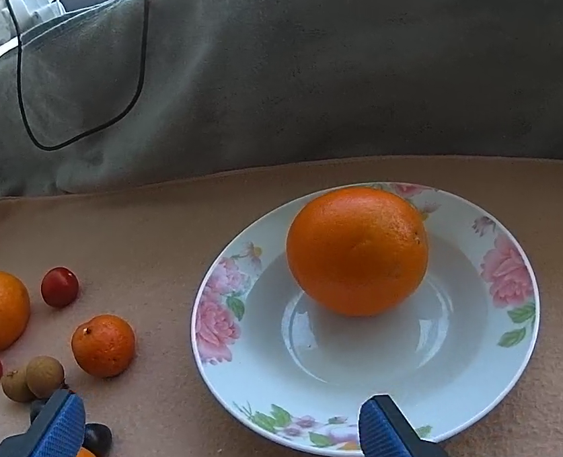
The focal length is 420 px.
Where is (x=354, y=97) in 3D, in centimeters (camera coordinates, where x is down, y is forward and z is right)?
(-9.4, 28.3, 5.4)

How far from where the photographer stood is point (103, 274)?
315 millimetres

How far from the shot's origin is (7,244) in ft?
1.35

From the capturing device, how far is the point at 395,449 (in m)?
0.08

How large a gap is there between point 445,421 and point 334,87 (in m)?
0.22

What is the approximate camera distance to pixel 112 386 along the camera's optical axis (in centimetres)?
22.2

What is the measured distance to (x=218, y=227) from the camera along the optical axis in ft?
1.04

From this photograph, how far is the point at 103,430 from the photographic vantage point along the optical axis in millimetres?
185

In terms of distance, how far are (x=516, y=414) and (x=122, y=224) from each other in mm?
344

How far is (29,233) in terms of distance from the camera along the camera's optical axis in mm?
413

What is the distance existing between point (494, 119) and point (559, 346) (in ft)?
0.55

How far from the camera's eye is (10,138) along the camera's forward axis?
414mm

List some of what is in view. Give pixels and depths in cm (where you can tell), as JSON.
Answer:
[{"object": "grey blanket", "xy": [350, 52], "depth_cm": 26.0}, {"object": "black cable", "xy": [144, 41]}]

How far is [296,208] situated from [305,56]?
10.5 cm

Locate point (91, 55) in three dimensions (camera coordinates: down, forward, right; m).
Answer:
(-0.154, 0.306, -0.154)

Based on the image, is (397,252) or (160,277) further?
(160,277)

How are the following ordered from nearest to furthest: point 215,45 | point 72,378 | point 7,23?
point 72,378 → point 215,45 → point 7,23

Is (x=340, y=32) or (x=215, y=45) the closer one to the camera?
(x=340, y=32)
